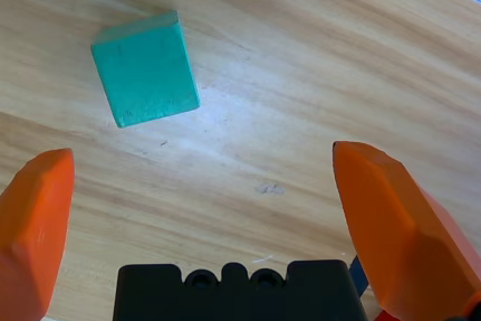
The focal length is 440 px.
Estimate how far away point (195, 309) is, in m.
0.066
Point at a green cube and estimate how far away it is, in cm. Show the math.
Position in the image: (140, 56)
Edges: (101, 80), (188, 59)
Apparent size = √((188 - 101)² + (80 - 59)²) = 89 px
True size ≈ 4.0 cm
Depth = focal length × true size / apparent size = 440 × 4.0 / 89 = 19.8 cm
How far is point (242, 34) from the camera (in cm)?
23.0
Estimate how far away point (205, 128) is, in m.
0.251
